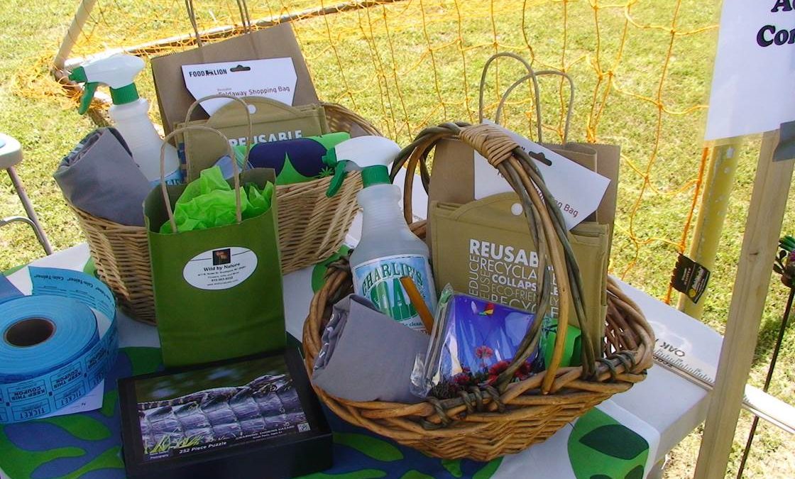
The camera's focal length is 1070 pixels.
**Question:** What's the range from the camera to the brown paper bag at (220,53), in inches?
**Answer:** Looks like 64.0 in.

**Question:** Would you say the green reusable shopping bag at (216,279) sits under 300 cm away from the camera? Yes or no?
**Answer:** Yes

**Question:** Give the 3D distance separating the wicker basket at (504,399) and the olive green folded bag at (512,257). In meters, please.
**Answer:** Around 0.212 m.

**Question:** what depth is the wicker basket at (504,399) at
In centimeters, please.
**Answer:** The wicker basket at (504,399) sits about 110.0 cm away.

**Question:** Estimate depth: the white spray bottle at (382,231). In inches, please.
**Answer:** The camera is 50.5 in from the white spray bottle at (382,231).

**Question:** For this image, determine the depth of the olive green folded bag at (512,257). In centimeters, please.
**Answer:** It's roughly 125.4 cm from the lens.

